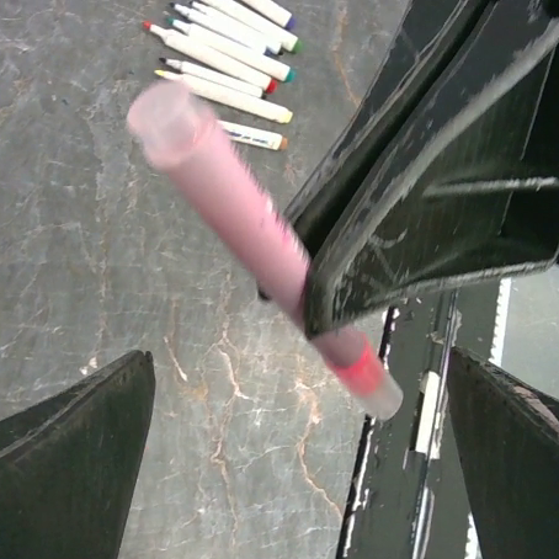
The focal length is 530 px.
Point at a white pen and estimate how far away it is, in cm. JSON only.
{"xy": [179, 42], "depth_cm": 41.6}
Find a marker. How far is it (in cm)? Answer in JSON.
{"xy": [280, 113], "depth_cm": 43.9}
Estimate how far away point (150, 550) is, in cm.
33.5
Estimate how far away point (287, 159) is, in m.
0.44
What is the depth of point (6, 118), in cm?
34.9
